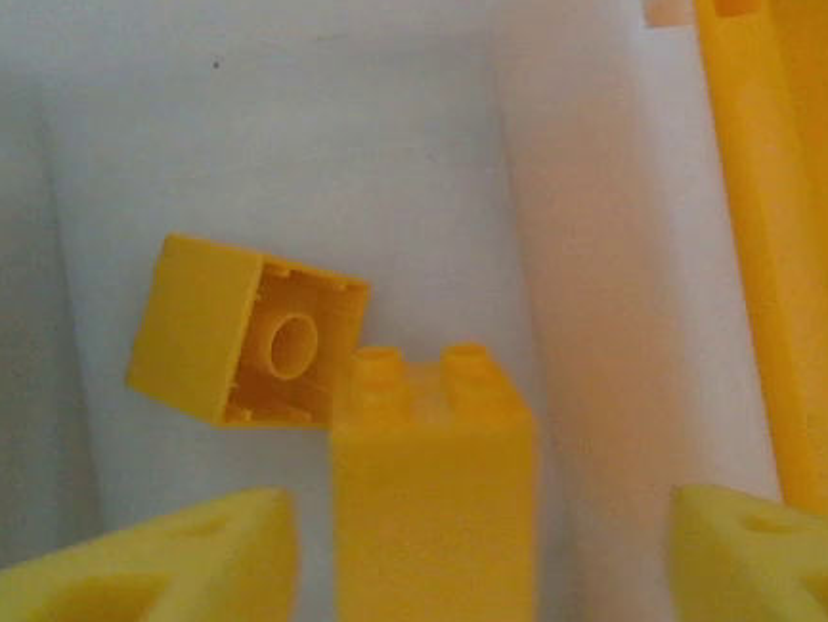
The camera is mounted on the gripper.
### With pixel x growing to the right, is the yellow lego at (249, 333)'s x-coordinate larger or smaller than the gripper's in the camera image?
smaller

### If air were blown at the yellow lego at (249, 333) from the photo's middle outward, which way would the yellow lego at (249, 333) be pushed, left or right?
left

